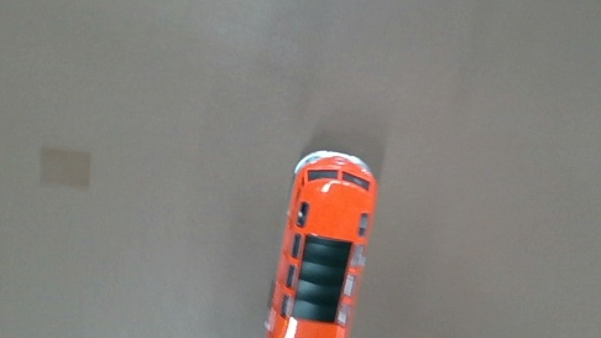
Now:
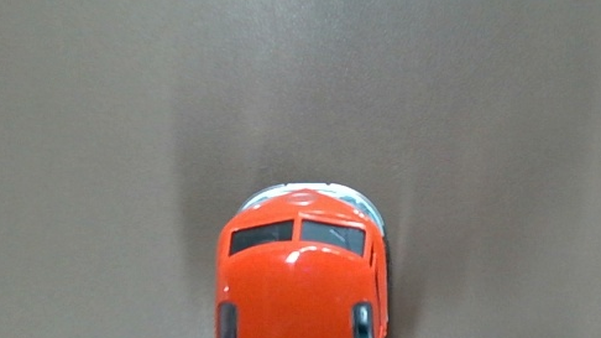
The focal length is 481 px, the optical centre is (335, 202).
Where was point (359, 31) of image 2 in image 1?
out of view
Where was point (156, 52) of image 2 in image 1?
out of view
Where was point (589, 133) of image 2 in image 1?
out of view
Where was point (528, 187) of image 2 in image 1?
out of view
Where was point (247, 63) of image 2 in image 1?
out of view
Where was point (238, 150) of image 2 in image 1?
out of view
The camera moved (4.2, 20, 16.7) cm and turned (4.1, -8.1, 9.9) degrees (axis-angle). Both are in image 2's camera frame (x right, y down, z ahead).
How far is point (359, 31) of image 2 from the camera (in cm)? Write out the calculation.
Match in image 1: out of view, so can't triangulate
Depth: about 15.7 cm
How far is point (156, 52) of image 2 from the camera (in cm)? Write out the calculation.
Match in image 1: out of view, so can't triangulate
Depth: about 15.8 cm
